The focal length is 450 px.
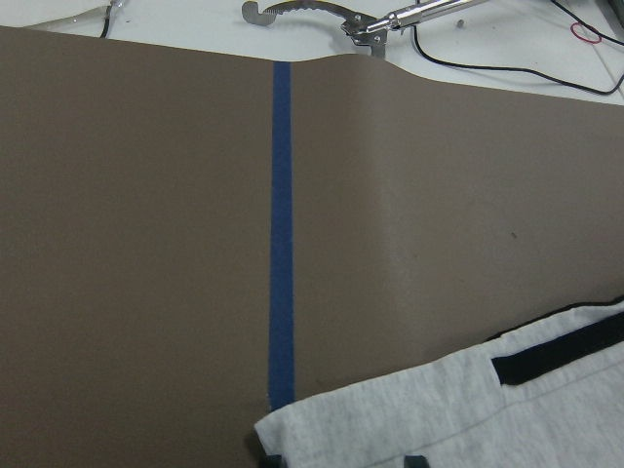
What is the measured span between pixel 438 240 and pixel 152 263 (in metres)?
0.13

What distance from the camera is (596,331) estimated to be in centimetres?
20.8

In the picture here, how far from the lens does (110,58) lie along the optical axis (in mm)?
254

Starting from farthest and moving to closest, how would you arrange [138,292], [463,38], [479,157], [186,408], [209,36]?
1. [463,38]
2. [209,36]
3. [479,157]
4. [138,292]
5. [186,408]

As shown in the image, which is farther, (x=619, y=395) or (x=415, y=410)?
(x=619, y=395)

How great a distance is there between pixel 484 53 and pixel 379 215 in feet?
1.27

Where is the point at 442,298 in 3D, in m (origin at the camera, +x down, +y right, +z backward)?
(0.028, 0.059, -0.207)

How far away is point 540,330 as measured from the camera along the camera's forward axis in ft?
0.67

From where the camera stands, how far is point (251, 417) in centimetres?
16.6

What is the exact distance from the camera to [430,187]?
0.24 metres

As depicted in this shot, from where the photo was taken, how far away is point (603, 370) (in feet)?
0.65

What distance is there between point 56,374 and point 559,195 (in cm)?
26.1

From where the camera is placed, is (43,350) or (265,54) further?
(265,54)

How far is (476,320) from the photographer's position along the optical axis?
0.20m

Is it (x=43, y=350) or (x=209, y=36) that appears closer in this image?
(x=43, y=350)

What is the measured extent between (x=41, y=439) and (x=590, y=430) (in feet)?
0.68

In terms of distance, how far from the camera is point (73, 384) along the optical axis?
161 millimetres

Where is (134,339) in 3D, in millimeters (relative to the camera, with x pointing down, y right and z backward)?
(39, -68, -173)

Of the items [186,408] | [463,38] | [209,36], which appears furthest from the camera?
[463,38]

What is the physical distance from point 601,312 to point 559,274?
0.03 metres

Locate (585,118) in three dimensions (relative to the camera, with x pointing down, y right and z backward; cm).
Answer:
(-7.9, 18.2, -30.1)

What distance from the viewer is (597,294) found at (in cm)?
22.4

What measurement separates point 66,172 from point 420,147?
0.598 feet
